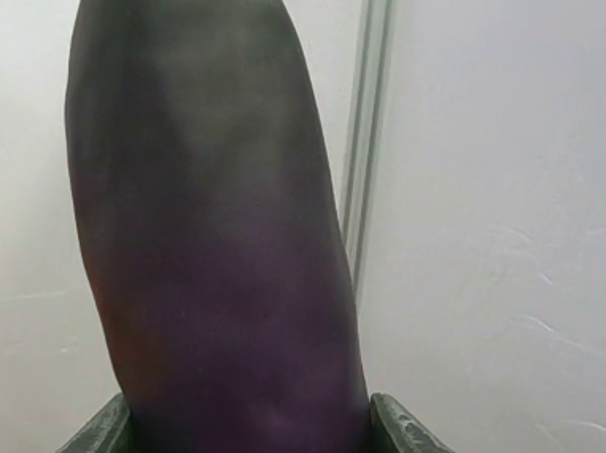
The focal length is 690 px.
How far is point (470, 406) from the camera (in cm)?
75.9
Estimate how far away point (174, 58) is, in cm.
10.4
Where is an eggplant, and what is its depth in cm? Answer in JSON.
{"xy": [215, 261], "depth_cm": 10.9}
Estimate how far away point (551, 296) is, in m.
0.666
